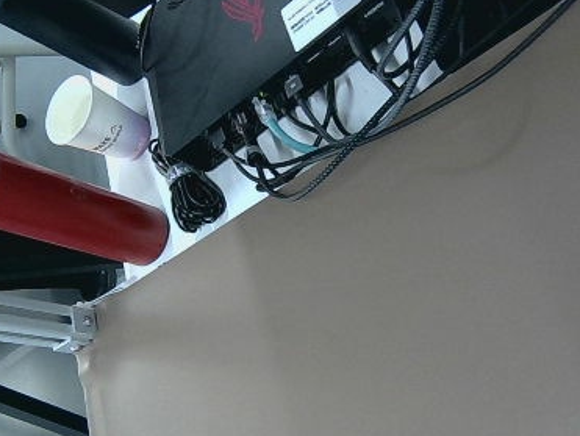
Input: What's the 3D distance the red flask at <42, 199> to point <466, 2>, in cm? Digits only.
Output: 40.0
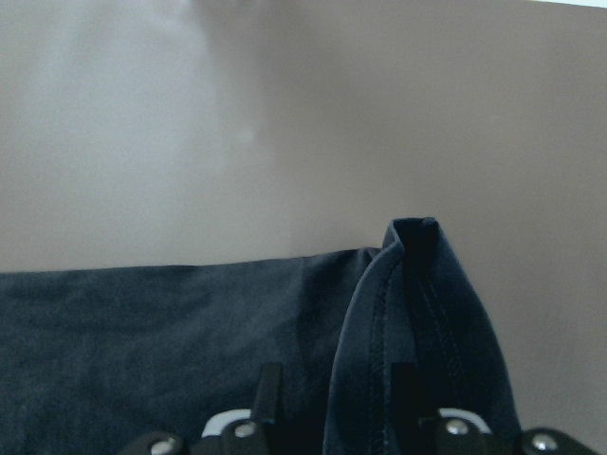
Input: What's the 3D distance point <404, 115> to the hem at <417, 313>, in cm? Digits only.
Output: 15.5
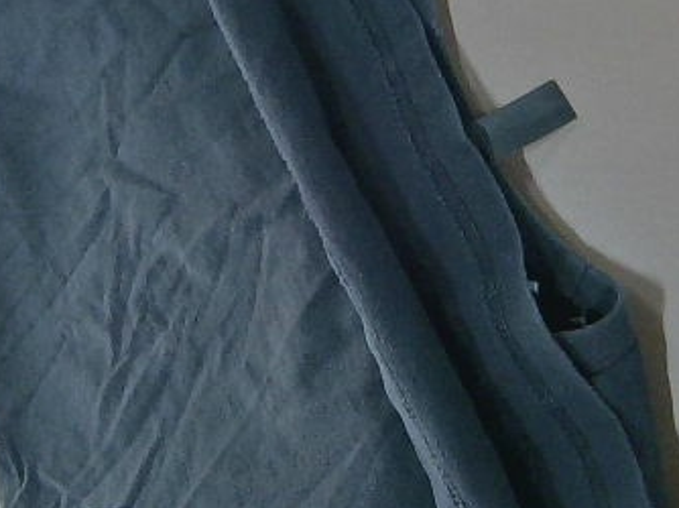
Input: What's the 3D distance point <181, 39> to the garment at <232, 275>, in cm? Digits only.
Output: 10.6
